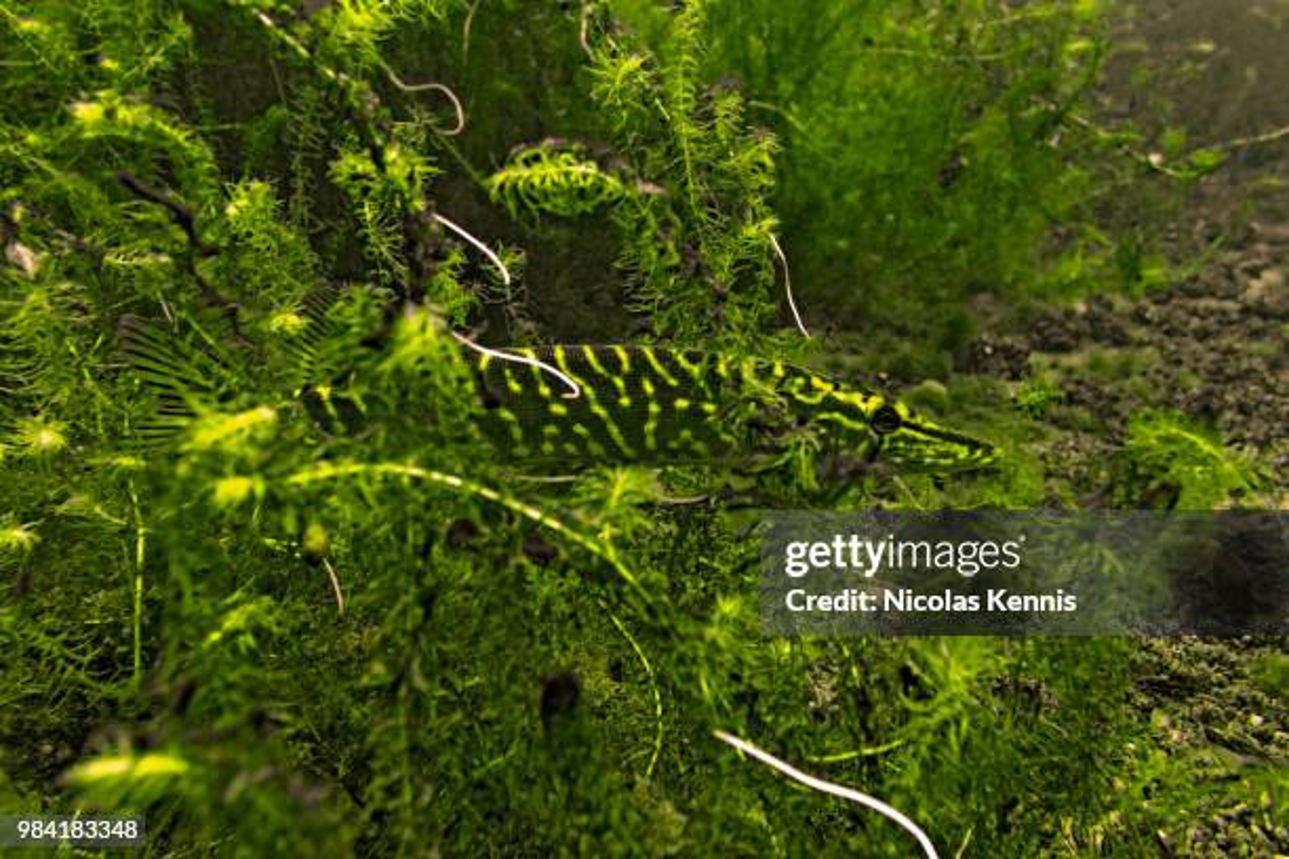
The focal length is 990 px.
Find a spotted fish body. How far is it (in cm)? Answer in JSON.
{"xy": [696, 409], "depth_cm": 28.5}
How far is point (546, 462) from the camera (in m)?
0.285
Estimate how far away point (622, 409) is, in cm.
28.9
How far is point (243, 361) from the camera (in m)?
0.234
